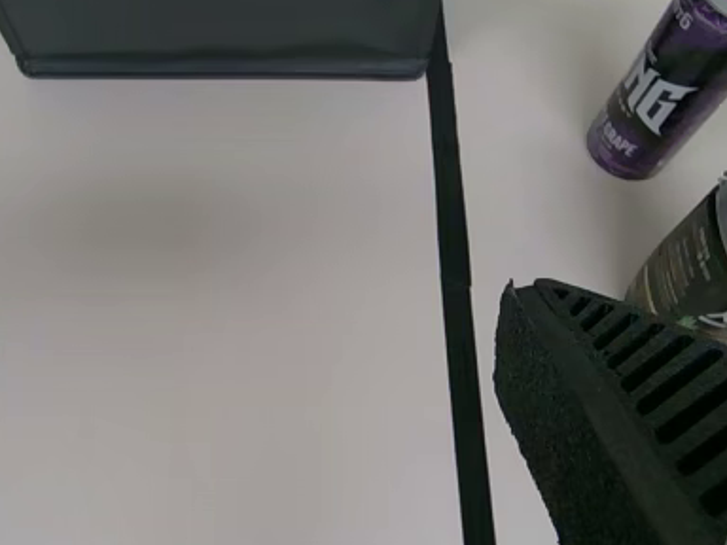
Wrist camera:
distance from the surface at (250, 80) to the purple can at (690, 67): 11.1 in
the purple can at (690, 67) camera distance: 16.5 in
closest between the surface at (205, 498) and the surface at (250, 80): the surface at (205, 498)
measured distance the surface at (161, 443) to the surface at (406, 298): 6.7 in
deeper object, the surface at (451, 192) vs the surface at (161, 443): the surface at (451, 192)
estimated depth of the surface at (343, 91): 20.9 in
measured distance the surface at (360, 33) to the surface at (205, 498): 12.2 in
